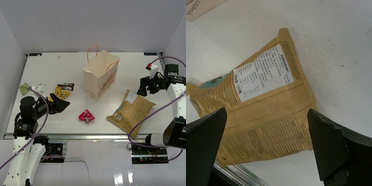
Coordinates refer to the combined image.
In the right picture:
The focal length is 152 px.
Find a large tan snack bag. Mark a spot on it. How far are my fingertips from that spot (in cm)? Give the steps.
Where the fingertips would meet: at (266, 112), depth ≈ 14.9 cm
Large tan snack bag: at (261, 108), depth ≈ 23.6 cm
Ahead = object depth − fingertip depth = 23.6 − 14.9 = 8.7 cm
Right of the fingertips ≈ -1.2 cm
Down from the fingertips ≈ 0.4 cm
Straight-line distance = √(ahead² + right² + down²) = √(8.7² + (-1.2)² + 0.4²) = 8.8 cm
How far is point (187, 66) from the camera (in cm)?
34.5
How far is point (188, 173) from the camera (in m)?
0.084
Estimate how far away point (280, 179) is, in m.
0.336
